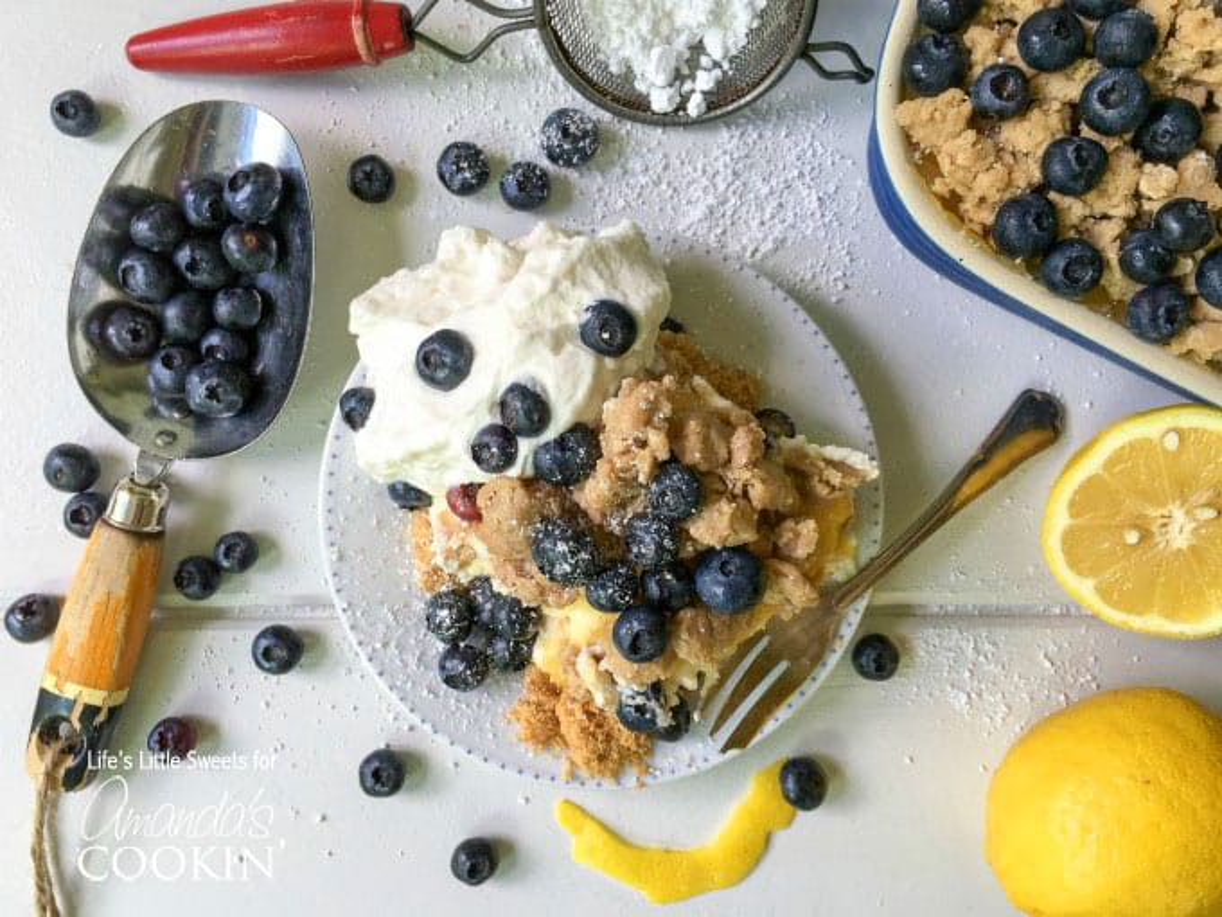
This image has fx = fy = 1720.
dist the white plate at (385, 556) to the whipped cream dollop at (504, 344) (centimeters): 8.3
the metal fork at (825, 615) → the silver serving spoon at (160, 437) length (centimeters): 19.8
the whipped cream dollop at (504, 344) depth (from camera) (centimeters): 44.5
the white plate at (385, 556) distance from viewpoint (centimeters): 49.3
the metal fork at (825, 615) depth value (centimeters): 48.8
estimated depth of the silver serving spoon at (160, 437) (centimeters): 49.5
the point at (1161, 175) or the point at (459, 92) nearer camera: point at (1161, 175)
